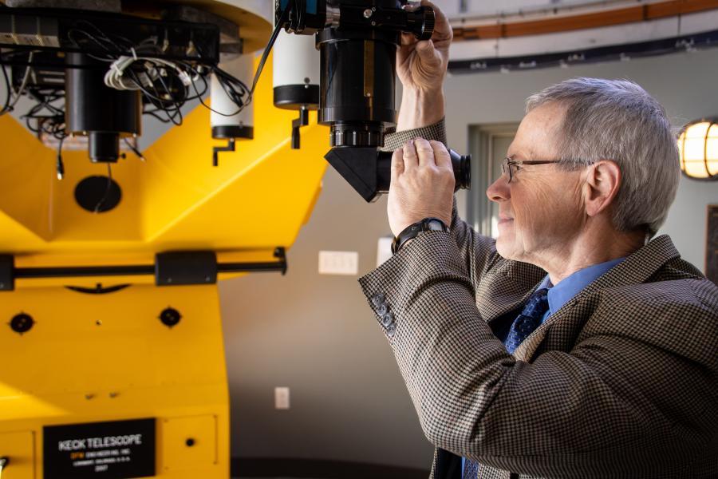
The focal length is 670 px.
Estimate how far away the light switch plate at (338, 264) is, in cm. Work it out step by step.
Endpoints: (318, 262), (358, 263)
Real size ≈ 18.6 cm
Apparent size = sqrt((358 - 318)^2 + (263 - 262)^2) = 40 px
Distance = focal length * real size / apparent size = 670 * 18.6 / 40 = 311.6 cm
